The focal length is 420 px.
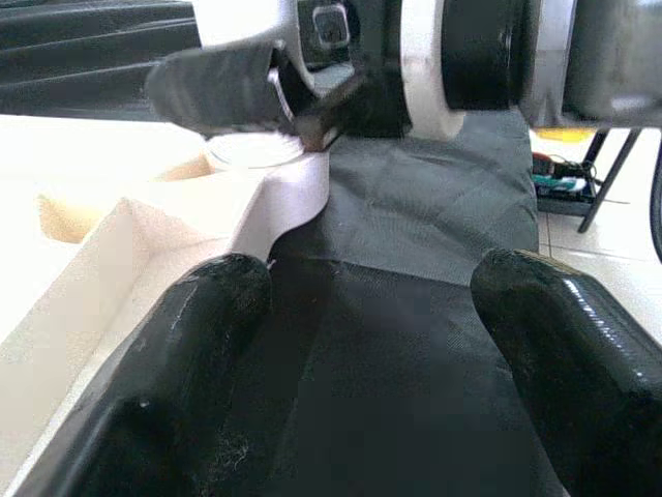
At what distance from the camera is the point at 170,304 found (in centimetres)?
7.0

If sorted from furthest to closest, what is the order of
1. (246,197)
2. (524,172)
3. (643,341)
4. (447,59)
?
1. (524,172)
2. (246,197)
3. (447,59)
4. (643,341)

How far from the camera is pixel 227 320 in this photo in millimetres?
74

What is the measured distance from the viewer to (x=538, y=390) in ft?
0.237

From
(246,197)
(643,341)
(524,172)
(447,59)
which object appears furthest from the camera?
(524,172)

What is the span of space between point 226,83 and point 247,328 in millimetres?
75

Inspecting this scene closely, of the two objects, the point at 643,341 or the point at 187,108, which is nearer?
the point at 643,341

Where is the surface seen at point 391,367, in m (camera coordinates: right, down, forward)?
(0.018, 0.038, 0.139)

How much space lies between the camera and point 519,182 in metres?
0.207

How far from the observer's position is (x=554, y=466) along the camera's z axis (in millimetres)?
72

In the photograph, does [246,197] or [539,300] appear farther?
[246,197]

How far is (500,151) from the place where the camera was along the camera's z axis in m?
0.225

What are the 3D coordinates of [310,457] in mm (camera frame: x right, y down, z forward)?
(-7, 59, 120)

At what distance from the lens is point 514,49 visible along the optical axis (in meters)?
0.102

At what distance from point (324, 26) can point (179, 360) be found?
0.330 ft

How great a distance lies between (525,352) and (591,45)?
70 mm

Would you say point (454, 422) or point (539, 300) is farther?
point (454, 422)

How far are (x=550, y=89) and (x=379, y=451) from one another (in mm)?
106

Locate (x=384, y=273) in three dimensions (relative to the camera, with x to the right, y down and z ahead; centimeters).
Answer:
(1.9, 0.9, 16.8)

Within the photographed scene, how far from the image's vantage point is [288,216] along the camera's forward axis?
18.1cm

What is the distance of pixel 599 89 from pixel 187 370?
0.105 metres

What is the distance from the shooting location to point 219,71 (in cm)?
12.2
